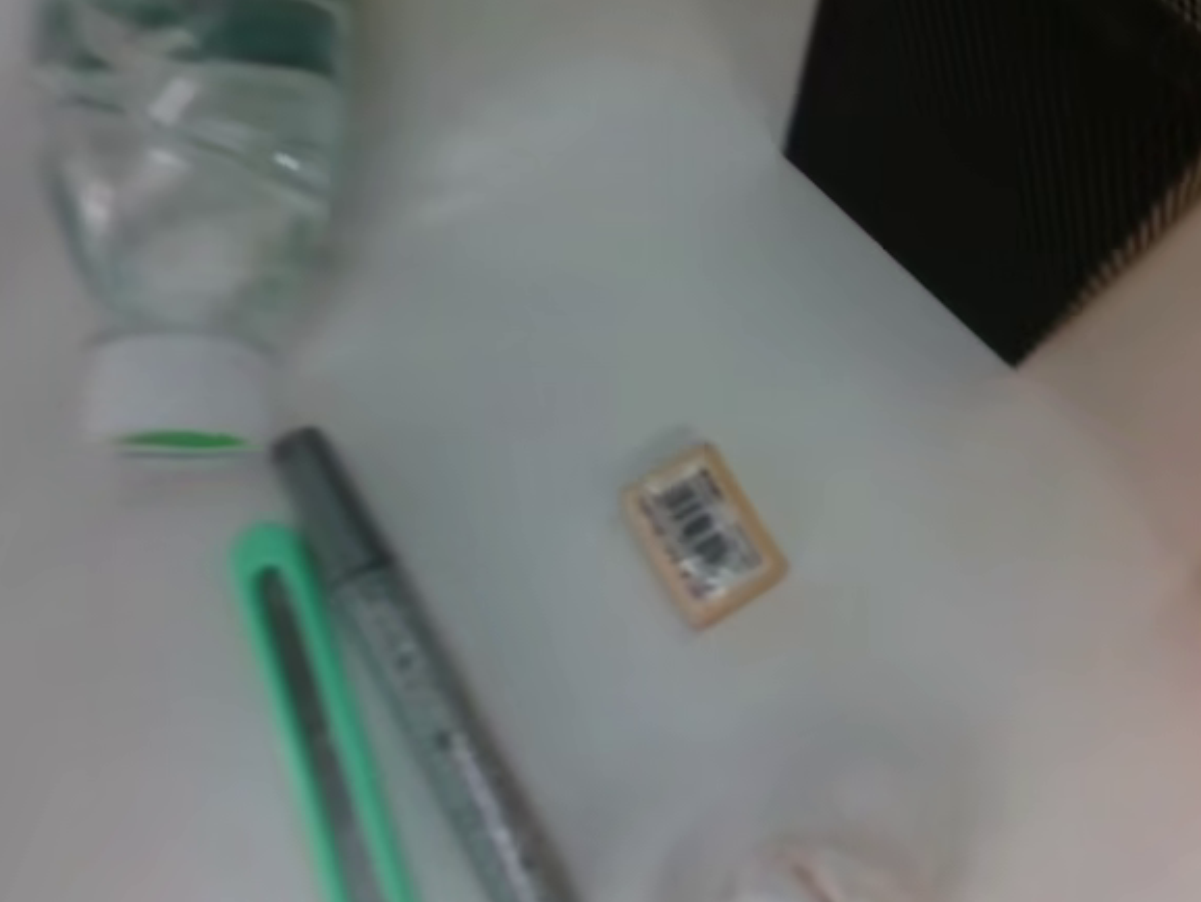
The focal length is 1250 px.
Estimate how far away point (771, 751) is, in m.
0.245
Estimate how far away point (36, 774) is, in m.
0.247
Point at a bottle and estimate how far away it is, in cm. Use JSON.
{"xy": [194, 96], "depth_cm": 24.1}
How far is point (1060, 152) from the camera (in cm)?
19.9
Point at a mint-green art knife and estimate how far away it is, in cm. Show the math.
Pixel: (364, 876)
Opposite edges: (289, 772), (368, 747)
Apparent span = sqrt((368 - 289)^2 + (772 - 747)^2) = 83 px
Physical span: about 1.5 cm
Depth = focal length * physical span / apparent span = 1250 * 1.5 / 83 = 22.6 cm
